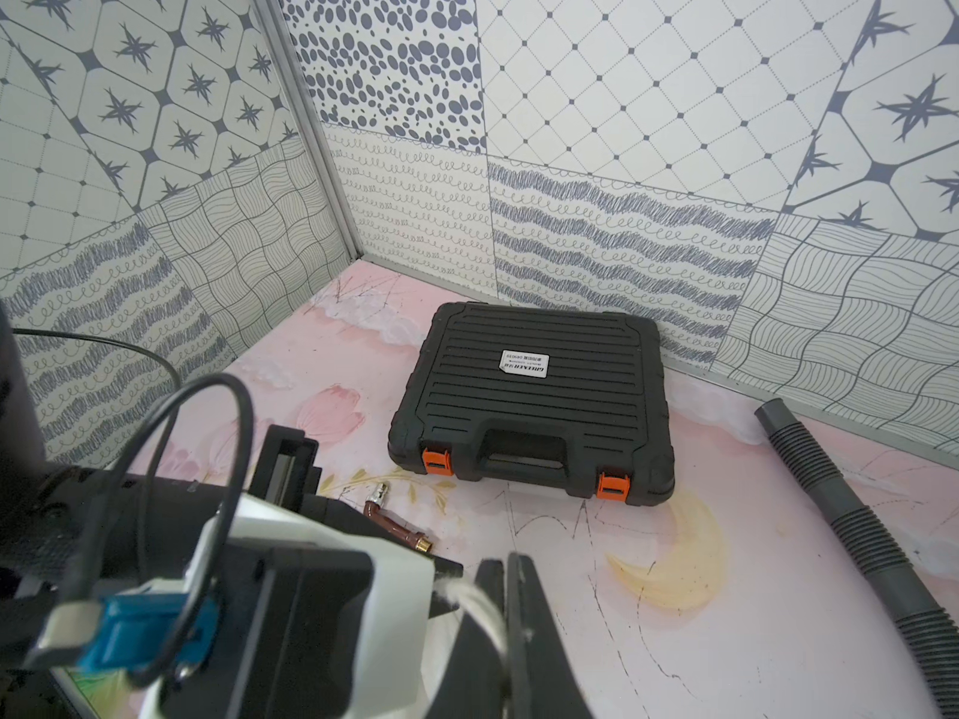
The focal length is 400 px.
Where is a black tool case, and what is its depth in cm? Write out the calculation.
Pixel: (561, 420)
Edge pixels: (410, 377), (667, 414)
Apparent span = sqrt((667 - 410)^2 + (414 - 377)^2) = 260 px
True span ≈ 35.8 cm
Distance = focal length * true span / apparent span = 400 * 35.8 / 260 = 55.1 cm
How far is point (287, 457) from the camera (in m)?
0.170
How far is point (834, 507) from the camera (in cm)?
48.2
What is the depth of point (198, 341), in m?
0.732
